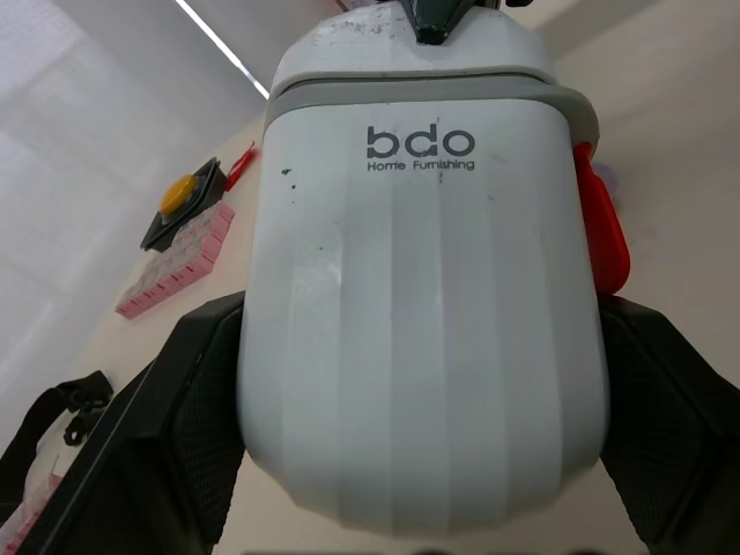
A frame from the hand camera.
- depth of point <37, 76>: 700 mm
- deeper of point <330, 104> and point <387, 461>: point <330, 104>
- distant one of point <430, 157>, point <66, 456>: point <66, 456>
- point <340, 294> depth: 70 mm
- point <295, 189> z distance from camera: 80 mm
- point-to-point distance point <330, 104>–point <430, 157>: 23 mm
